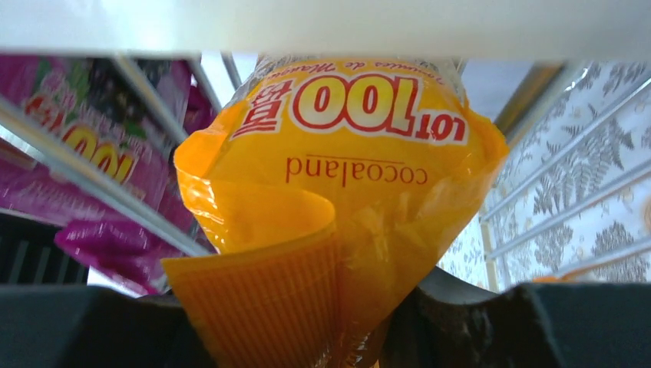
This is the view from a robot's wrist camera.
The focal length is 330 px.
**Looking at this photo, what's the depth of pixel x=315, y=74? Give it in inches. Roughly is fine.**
Roughly 3 in.

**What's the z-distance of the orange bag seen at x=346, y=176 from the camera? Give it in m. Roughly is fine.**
I'd say 0.08 m.

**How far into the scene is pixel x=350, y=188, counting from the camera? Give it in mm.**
Somewhere near 78 mm.

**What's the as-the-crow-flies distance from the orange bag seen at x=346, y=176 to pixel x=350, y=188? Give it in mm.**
The distance is about 3 mm.

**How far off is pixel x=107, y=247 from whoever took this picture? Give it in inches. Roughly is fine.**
It's roughly 8 in from the lens.

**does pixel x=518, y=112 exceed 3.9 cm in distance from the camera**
Yes.

